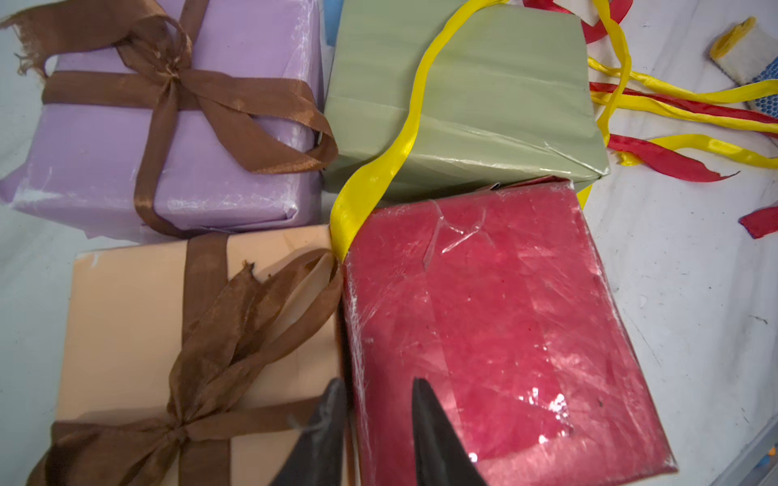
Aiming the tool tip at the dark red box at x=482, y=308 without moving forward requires 4.6 cm to the right and 0.3 cm up.
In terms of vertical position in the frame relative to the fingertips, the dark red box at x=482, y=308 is further up.
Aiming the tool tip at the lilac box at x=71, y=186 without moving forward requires 14.6 cm to the left and 5.1 cm up.
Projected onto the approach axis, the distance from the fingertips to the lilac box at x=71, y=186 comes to 6.2 cm.
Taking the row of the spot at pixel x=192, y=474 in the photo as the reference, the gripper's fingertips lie above it.
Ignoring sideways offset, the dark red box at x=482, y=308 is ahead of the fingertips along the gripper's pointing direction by 3.8 cm.
